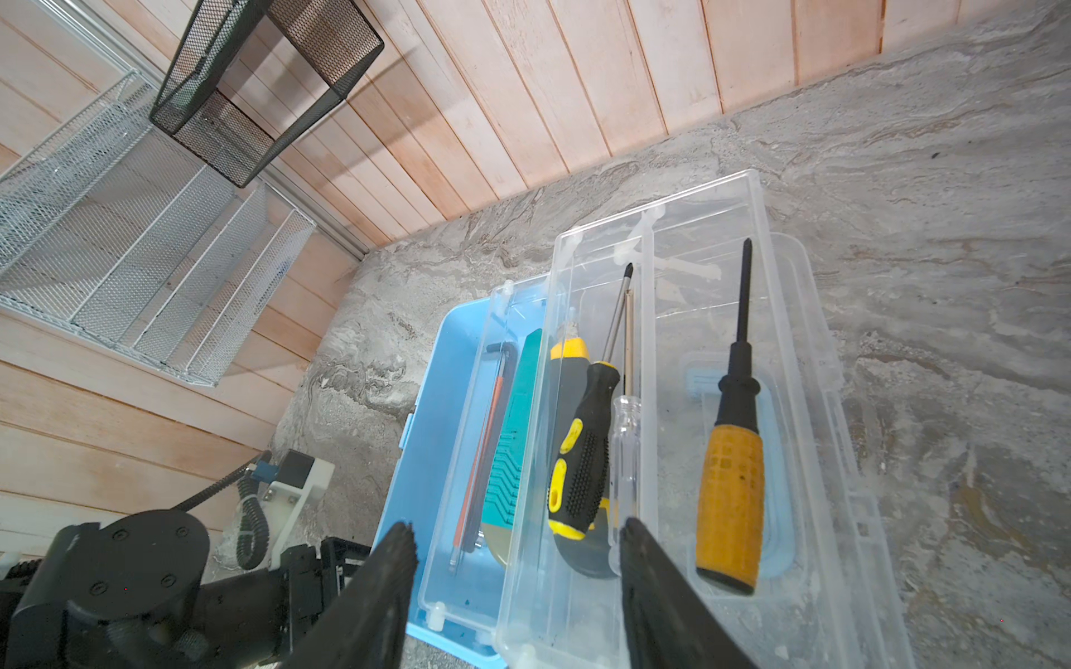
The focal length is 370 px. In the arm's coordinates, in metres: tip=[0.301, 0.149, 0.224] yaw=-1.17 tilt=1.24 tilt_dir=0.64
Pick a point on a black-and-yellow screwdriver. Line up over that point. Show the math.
Black-and-yellow screwdriver: at (734, 477)
Where the gripper would land: (702, 610)
Offset right in the image ~ 0.050 m
Offset up in the image ~ 0.028 m
Image right, in the arm's axes = (cos(yaw), sin(yaw)) = (cos(-1.17), sin(-1.17)) = (0.390, -0.921)
Image up, in the arm's axes = (-sin(yaw), cos(yaw)) = (0.921, 0.390)
Move = offset right * image right + offset up * image up = 0.050 * (0.390, -0.921) + 0.028 * (0.921, 0.390) = (0.045, -0.035) m
Goal = tip + move = (0.301, 0.149) + (0.045, -0.035) = (0.346, 0.114) m
Distance to move = sqrt(0.045**2 + (-0.035)**2) = 0.057 m
Lined up to begin with (within 0.02 m)? 0.057 >= 0.02, so no
